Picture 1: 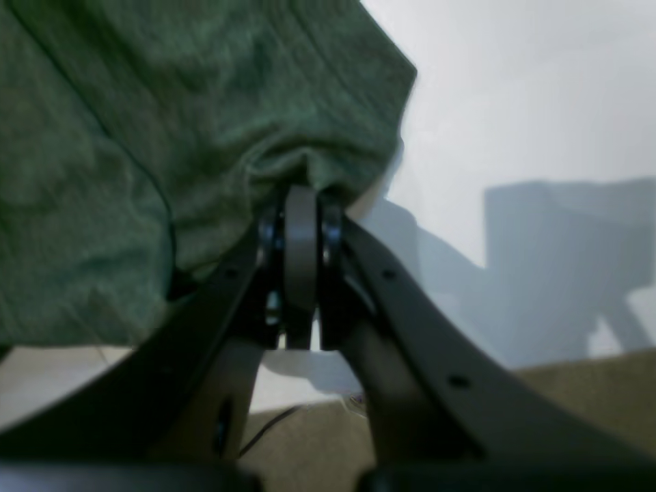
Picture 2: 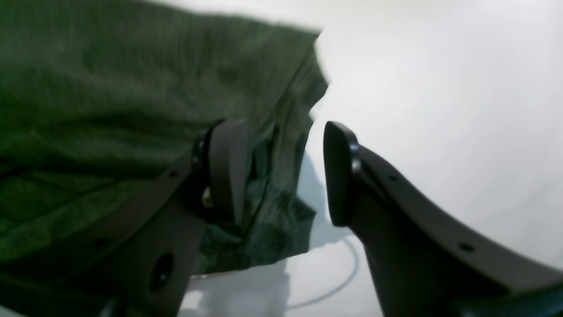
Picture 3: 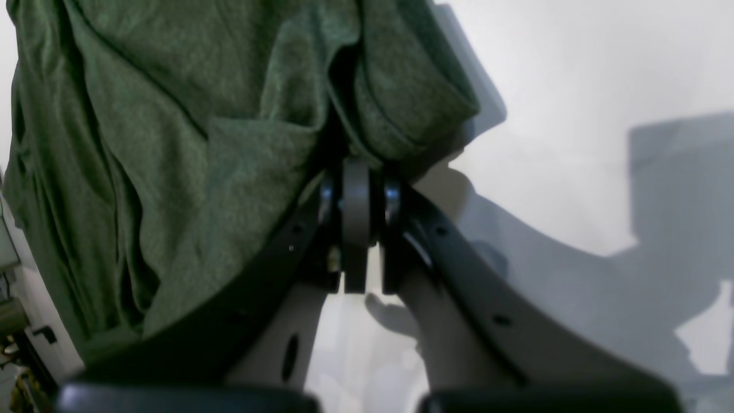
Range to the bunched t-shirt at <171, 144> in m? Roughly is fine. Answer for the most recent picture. 0.16
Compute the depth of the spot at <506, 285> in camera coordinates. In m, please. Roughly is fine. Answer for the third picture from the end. 0.13
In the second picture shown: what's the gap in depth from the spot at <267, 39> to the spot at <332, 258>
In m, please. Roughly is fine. 0.06
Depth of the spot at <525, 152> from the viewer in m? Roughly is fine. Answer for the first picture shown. 0.11
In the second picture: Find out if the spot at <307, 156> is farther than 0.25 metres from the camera no
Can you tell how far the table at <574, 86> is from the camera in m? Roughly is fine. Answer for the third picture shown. 0.08
